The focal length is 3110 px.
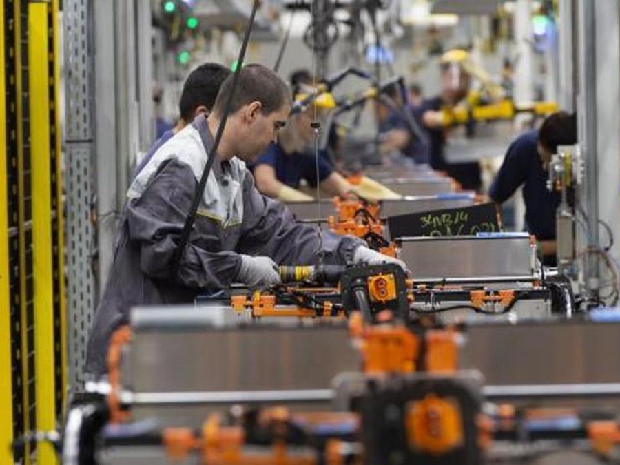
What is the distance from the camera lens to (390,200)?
15690 millimetres

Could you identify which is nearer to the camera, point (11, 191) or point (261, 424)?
point (261, 424)

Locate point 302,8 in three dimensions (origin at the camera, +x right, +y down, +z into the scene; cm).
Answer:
(-5, -131, 1815)

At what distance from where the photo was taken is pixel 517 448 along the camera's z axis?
542cm

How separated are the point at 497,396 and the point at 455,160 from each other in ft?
71.1

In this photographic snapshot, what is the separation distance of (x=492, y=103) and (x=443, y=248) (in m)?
17.8

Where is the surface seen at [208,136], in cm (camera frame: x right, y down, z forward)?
(-32, -30, 978)

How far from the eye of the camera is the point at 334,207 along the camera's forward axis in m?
15.0

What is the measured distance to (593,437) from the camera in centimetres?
539

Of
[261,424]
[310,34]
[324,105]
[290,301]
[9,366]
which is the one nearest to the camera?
[261,424]

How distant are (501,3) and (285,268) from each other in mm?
12661

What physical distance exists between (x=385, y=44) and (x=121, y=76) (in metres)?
20.0

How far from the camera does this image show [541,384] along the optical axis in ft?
19.4

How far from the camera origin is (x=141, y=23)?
50.8 ft

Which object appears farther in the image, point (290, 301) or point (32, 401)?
point (32, 401)

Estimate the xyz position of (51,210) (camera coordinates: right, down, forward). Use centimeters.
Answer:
(-105, -9, 1261)

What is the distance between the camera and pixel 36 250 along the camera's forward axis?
12.5 metres

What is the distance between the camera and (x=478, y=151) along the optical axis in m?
25.6

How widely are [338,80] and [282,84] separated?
10.2 meters

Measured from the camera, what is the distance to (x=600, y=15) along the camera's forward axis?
1562 cm

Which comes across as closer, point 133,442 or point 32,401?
point 133,442

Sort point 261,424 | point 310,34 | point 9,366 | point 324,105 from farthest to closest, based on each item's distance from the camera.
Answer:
point 310,34
point 324,105
point 9,366
point 261,424

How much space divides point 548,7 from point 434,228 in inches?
490
